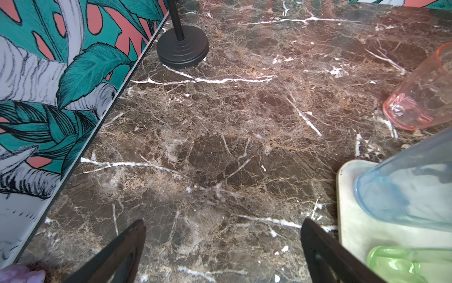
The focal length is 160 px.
How far forward, along the gripper's axis, is the black stand at pixel (182, 44) from the tips of the jaws? No need to be exact. Spell it out. Answer: thirty-two centimetres
What planar nudge makes the fingers point straight at the black stand at pixel (182, 44)? No need to be exact. Spell it out. Answer: left: eight centimetres / up: ten centimetres
